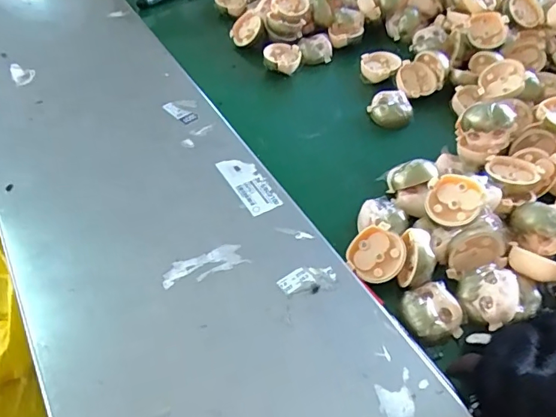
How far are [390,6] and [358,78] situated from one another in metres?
0.130

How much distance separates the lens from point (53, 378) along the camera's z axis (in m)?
0.321

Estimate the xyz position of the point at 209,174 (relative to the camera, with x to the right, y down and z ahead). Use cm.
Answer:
(-6.6, -3.4, 45.8)

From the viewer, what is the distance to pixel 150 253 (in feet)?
1.305

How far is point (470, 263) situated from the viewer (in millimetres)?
402

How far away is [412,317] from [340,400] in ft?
0.307

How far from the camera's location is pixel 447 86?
0.578 meters

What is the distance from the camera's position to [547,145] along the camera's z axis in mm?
483

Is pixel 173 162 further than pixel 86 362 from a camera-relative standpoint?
Yes

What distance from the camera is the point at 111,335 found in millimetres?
347

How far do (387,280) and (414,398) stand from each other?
0.107 metres

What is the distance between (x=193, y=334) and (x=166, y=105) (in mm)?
282

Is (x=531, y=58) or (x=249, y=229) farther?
(x=531, y=58)

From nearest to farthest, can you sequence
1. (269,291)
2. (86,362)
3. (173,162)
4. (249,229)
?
1. (86,362)
2. (269,291)
3. (249,229)
4. (173,162)

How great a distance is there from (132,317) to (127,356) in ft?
0.107

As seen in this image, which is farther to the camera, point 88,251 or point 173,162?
point 173,162

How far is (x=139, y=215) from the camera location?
16.83 inches

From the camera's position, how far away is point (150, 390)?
0.323 metres

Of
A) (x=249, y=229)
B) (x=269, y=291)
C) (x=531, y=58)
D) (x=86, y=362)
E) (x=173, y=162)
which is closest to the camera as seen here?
(x=86, y=362)

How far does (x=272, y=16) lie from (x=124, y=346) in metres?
0.480

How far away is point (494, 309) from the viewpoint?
1.193ft

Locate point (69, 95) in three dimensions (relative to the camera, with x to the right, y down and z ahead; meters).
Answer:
(-0.239, -0.130, 0.540)

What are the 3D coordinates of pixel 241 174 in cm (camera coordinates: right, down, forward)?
(-3.5, -3.4, 46.0)
